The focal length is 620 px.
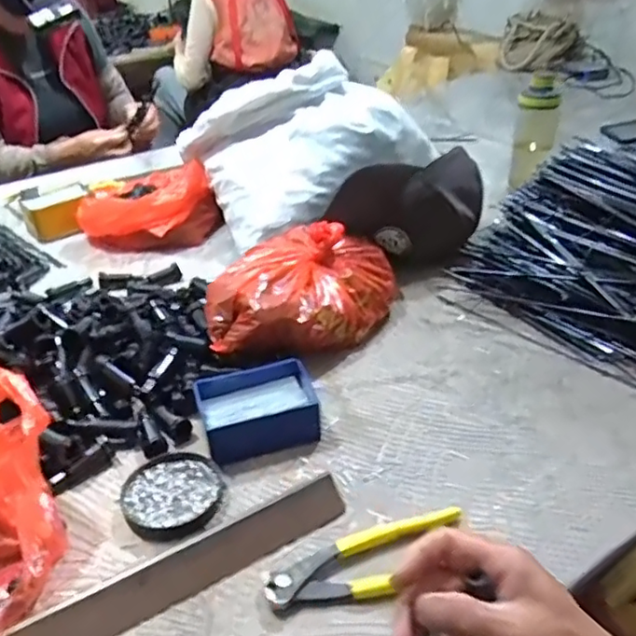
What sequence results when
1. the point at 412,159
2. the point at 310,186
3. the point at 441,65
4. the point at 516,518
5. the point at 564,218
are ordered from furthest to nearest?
1. the point at 441,65
2. the point at 412,159
3. the point at 310,186
4. the point at 564,218
5. the point at 516,518

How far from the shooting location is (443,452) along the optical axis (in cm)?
57.5

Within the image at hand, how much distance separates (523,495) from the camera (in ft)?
1.721

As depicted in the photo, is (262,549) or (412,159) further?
(412,159)

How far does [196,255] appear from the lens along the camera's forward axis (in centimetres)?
98.7

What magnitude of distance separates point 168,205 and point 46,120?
35.74 inches

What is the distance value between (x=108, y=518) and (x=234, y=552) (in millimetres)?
120

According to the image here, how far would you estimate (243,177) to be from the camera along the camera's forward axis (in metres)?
1.010

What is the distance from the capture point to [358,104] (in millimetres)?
1028

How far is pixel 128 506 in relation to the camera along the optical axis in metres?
0.529

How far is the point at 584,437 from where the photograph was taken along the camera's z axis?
57.4cm

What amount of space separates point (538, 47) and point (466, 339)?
2200mm

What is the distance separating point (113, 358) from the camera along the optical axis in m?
0.677

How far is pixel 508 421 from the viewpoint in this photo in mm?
609

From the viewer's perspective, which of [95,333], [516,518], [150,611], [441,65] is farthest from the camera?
[441,65]

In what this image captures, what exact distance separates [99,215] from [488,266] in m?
0.619

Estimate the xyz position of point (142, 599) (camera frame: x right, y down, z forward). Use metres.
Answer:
(-0.130, 0.207, 0.457)

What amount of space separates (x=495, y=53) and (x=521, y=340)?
7.012 feet

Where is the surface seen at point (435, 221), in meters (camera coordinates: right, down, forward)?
(0.161, -0.133, 0.851)

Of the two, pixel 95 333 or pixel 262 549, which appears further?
pixel 95 333

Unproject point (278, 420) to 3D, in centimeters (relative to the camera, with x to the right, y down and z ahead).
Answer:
(-3.7, 9.5, 57.5)

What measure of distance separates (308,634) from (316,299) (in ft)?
1.193

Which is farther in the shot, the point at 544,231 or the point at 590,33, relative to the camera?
the point at 590,33
